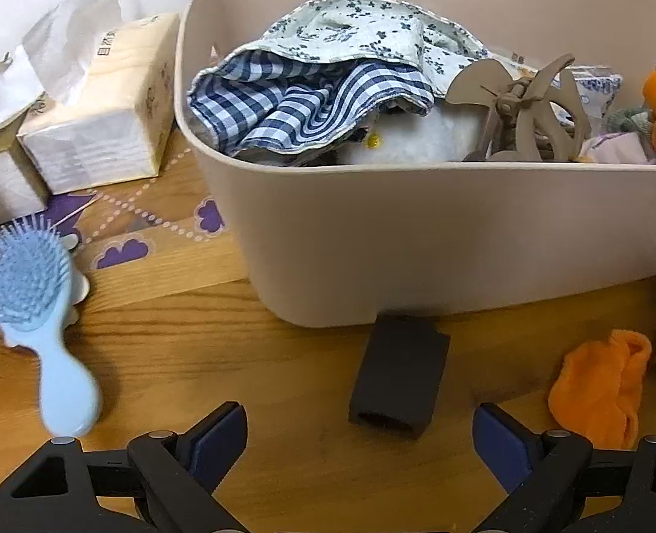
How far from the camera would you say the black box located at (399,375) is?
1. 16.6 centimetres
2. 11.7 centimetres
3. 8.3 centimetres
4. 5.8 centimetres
1
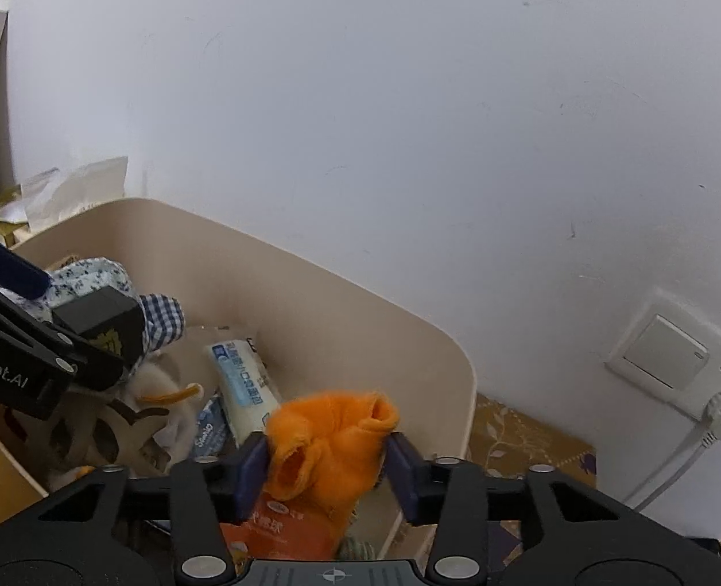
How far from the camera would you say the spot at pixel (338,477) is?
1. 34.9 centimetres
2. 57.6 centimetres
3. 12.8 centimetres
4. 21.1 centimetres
3
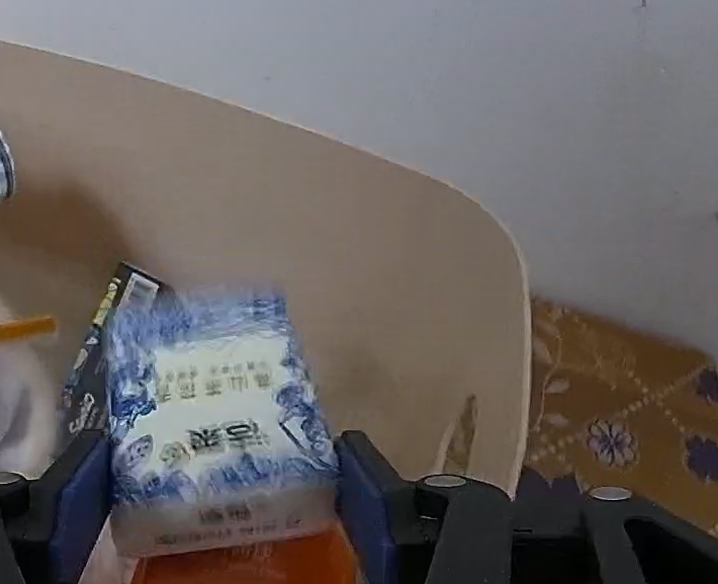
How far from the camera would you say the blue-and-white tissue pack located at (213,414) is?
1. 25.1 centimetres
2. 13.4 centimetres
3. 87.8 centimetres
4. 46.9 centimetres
2
